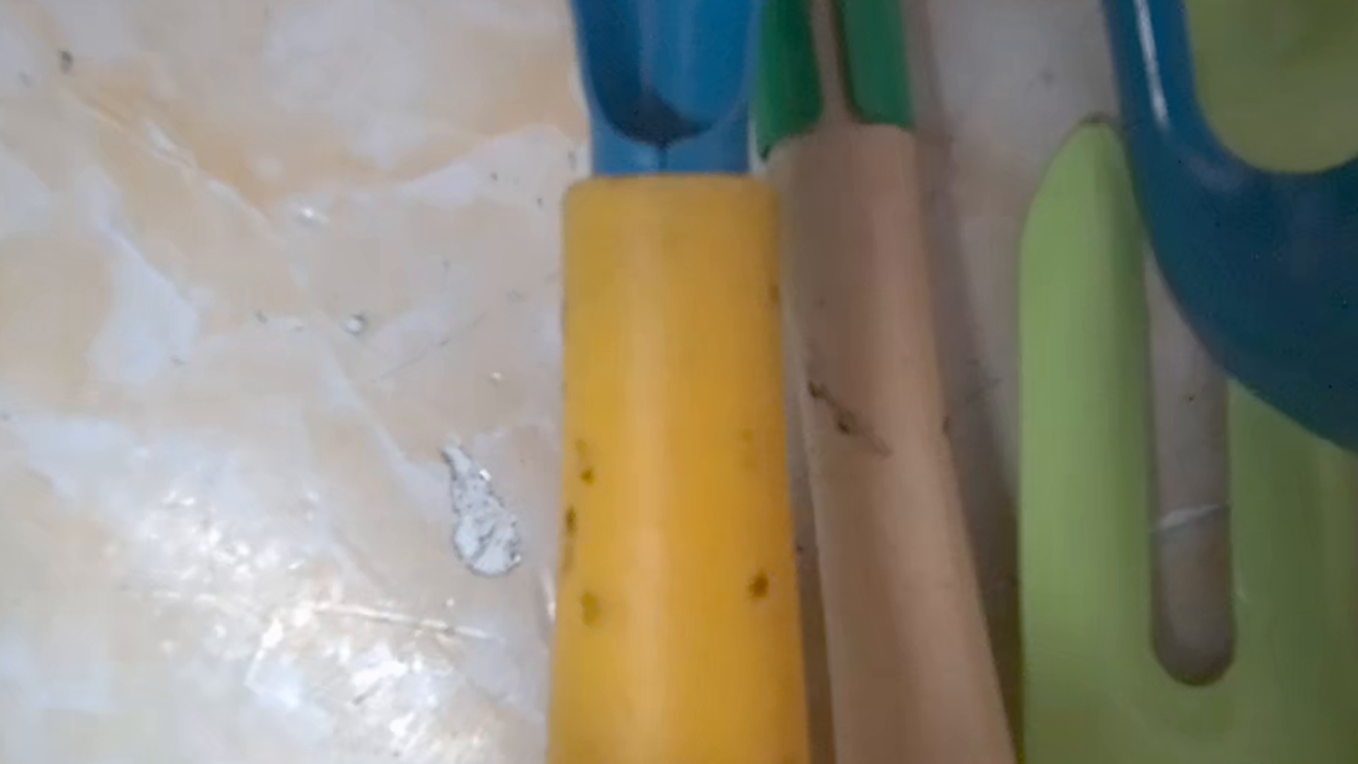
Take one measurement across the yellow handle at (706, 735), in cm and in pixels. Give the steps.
True size: about 2.0 cm
Opposite edges: (549, 735), (805, 735)
Size in the image = 805 - 549 = 256 px
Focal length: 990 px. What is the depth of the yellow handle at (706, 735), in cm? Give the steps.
Distance from the camera = focal length * true size / size in the image = 990 * 2.0 / 256 = 7.7 cm
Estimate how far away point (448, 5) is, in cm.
12.9
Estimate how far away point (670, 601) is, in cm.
7.4
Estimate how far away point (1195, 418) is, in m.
0.13
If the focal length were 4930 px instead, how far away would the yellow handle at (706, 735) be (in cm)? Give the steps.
Distance from the camera = focal length * true size / size in the image = 4930 * 2.0 / 256 = 38.5 cm
